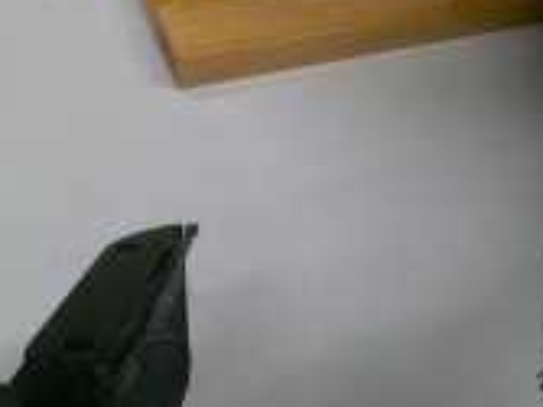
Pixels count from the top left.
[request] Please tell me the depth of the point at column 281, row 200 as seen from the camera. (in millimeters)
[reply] It's roughly 160 mm from the lens.
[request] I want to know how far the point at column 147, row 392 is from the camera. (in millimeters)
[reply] Roughly 81 mm from the viewpoint.
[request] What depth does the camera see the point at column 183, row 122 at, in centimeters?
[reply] I'd estimate 17.3 cm.
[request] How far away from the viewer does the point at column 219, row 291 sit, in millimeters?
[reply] Its depth is about 145 mm.
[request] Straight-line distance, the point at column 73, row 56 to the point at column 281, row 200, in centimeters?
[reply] 6.8 cm
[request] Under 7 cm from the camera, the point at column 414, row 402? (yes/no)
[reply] no
